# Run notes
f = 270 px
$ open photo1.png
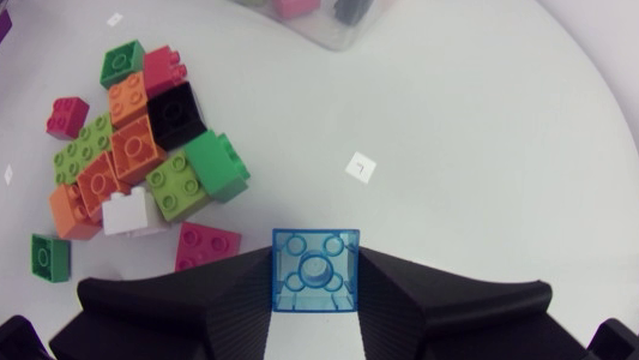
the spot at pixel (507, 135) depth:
192 millimeters
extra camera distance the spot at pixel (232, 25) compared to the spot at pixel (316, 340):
44 millimeters
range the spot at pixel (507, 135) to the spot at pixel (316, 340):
217 millimeters
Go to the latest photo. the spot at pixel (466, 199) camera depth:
175 millimeters
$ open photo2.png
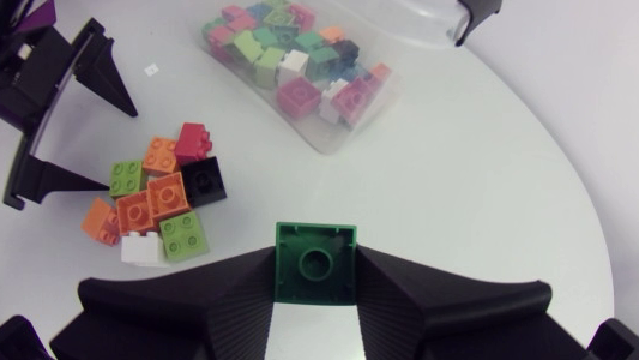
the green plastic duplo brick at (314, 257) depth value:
98 millimeters
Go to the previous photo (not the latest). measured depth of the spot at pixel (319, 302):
91 millimeters
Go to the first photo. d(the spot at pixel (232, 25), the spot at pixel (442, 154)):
192 millimeters
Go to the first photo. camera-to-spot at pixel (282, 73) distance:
182 millimeters
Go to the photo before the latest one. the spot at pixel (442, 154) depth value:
180 millimeters
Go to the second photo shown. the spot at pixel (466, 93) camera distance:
351 millimeters
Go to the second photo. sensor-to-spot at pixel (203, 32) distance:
253 millimeters
